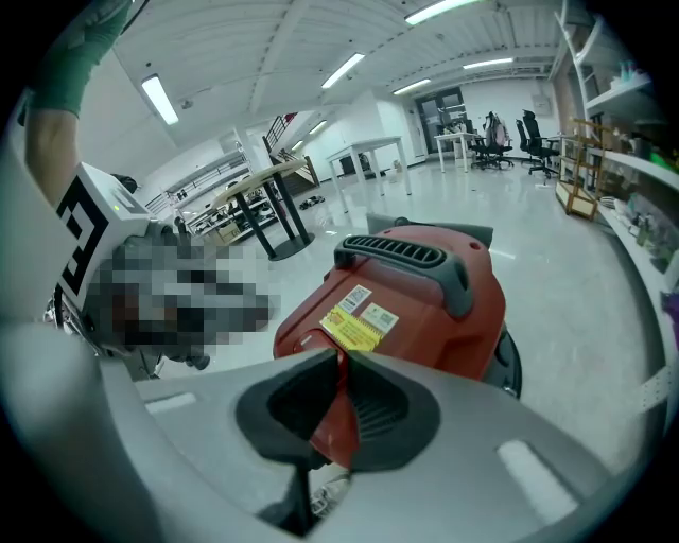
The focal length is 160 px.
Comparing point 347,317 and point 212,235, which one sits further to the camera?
point 212,235

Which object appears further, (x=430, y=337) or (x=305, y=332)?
(x=305, y=332)

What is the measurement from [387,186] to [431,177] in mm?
849

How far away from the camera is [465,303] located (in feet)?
0.313

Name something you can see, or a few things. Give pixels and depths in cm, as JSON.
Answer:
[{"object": "switch", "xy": [303, 340], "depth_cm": 13.9}]

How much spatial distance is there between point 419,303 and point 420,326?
0.065ft

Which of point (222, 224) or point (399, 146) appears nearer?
point (399, 146)

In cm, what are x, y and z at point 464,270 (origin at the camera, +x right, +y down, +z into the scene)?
(8.6, 0.0, 9.5)

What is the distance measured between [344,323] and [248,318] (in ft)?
0.271

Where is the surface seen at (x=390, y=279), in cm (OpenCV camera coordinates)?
(5.0, 0.8, 15.3)

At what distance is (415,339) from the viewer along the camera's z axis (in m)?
0.104

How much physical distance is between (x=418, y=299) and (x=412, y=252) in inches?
1.57

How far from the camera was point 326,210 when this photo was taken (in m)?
2.659

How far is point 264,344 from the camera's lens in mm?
703

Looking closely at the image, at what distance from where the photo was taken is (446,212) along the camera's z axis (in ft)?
3.896

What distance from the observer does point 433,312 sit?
4.37 inches

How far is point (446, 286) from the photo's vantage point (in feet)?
0.308

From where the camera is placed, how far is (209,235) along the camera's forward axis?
2.697 m
